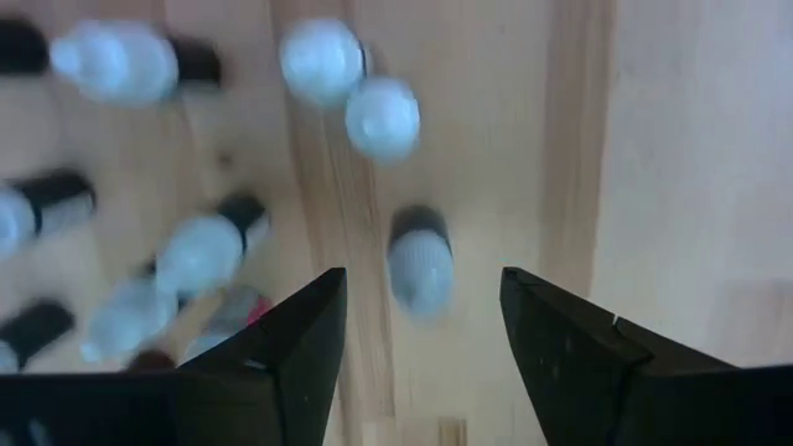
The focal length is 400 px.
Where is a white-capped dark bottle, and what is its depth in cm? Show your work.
Position in the image: (47, 202)
Opposite edges: (26, 178), (51, 232)
Apparent size = sqrt((51 - 26)^2 + (232 - 178)^2) = 60 px
Real size ≈ 1.8 cm
Depth = focal length * real size / apparent size = 400 * 1.8 / 60 = 12.0 cm
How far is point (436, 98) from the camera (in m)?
0.124
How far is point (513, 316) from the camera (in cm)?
10.1
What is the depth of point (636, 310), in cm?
14.3
